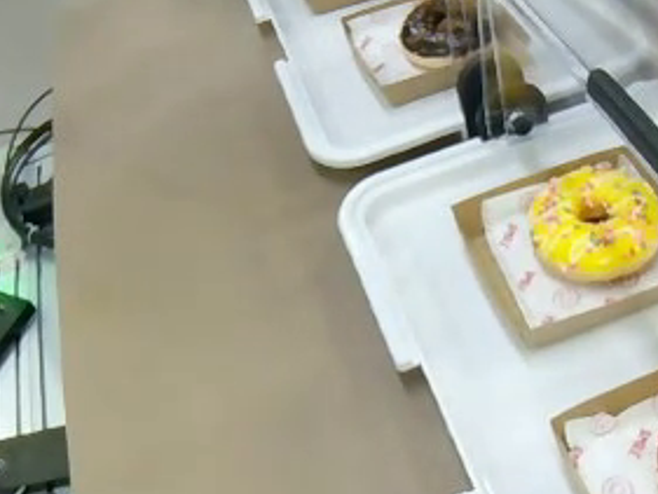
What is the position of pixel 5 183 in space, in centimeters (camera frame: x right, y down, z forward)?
(-41.1, -8.6, 103.1)

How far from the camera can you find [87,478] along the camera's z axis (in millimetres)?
566

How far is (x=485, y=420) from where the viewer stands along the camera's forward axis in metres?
0.510

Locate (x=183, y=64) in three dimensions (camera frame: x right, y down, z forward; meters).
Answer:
(-0.157, -0.198, 0.899)

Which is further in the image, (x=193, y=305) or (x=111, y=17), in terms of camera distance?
(x=111, y=17)

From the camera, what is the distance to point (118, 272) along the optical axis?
70.0cm

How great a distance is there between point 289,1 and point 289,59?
0.465 ft

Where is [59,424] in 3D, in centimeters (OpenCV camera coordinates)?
(-26.6, 17.0, 79.5)

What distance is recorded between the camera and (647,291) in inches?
20.62

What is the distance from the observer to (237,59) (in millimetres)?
872

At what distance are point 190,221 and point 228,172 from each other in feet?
0.200

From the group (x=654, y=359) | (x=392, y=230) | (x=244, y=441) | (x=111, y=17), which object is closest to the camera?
(x=654, y=359)

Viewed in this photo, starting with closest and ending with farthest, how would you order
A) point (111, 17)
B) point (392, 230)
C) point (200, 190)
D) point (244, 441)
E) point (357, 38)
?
point (244, 441) → point (392, 230) → point (200, 190) → point (357, 38) → point (111, 17)

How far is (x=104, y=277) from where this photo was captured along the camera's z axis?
699 millimetres

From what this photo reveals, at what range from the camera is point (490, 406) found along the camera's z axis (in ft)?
1.691

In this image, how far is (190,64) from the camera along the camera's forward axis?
2.924 feet

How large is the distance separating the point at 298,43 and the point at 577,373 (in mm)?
480

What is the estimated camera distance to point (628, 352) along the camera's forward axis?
1.684ft

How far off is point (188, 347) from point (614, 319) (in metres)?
0.306

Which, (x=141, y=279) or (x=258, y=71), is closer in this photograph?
(x=141, y=279)

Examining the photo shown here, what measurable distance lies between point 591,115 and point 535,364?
0.776 feet

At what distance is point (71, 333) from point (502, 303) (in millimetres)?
342

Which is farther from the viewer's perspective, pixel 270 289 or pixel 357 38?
pixel 357 38
